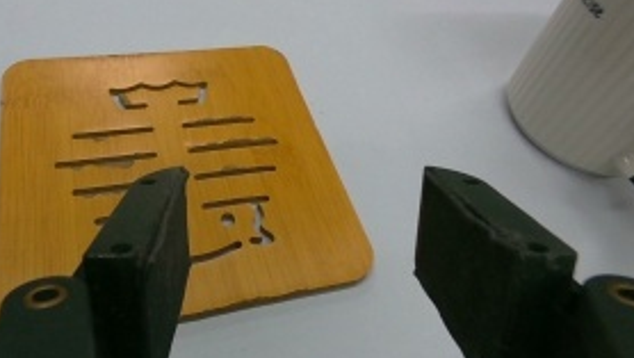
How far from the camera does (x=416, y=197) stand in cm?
23.4

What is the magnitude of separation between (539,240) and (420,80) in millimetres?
223

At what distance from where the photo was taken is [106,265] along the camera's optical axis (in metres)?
0.068

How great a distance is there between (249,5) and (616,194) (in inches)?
8.92

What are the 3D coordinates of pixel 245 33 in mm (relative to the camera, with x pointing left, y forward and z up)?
(42, 281, 84)

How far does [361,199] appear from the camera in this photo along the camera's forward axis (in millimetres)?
225

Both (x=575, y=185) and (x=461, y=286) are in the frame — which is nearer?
(x=461, y=286)

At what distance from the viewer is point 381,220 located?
0.221 m

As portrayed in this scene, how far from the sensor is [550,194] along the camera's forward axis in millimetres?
257

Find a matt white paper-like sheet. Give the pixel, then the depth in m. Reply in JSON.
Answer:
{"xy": [418, 21], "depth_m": 0.329}

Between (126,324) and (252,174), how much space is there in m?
0.146

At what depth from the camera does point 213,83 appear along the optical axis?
244mm

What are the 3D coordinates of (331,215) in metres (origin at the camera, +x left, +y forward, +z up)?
(-0.006, 0.211, -0.015)

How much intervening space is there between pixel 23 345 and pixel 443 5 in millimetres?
349

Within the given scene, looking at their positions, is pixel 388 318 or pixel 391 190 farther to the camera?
pixel 391 190

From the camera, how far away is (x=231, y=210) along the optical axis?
20.0 cm

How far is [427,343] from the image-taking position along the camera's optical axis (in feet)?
0.624

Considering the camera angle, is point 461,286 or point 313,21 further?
point 313,21
